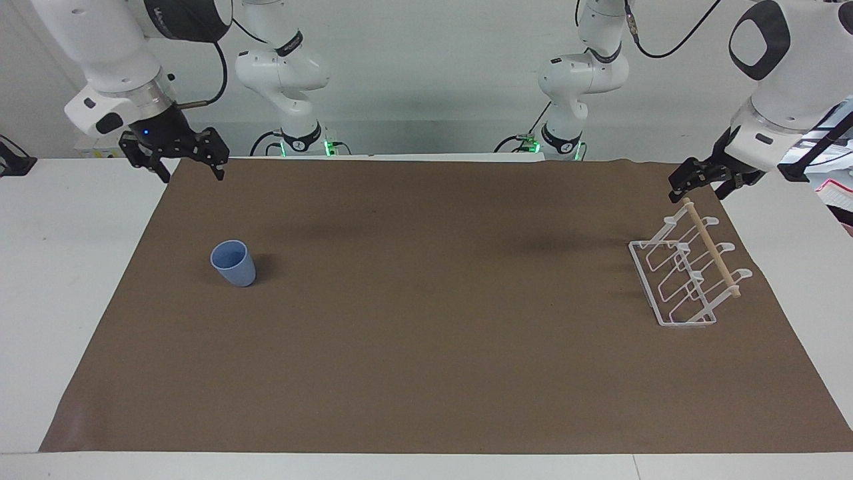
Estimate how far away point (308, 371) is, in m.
0.87
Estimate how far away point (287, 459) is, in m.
0.77
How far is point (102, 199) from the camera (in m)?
1.13
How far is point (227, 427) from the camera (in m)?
0.80
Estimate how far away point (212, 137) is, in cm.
65.1
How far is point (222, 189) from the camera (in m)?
1.16
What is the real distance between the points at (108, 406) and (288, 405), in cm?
35.6
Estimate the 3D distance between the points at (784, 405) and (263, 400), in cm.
107.4
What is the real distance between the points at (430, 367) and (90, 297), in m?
0.81
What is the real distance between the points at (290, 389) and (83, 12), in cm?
69.1
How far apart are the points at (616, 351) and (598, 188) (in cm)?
49.1
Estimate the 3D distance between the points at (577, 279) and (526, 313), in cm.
16.8
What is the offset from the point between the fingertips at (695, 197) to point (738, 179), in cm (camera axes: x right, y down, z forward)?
2.8, -2.3, -6.8
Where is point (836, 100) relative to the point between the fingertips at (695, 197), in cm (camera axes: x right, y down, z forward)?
1.2, -9.4, -25.0
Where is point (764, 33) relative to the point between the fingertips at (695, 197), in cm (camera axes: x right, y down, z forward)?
-5.3, -19.2, -22.0
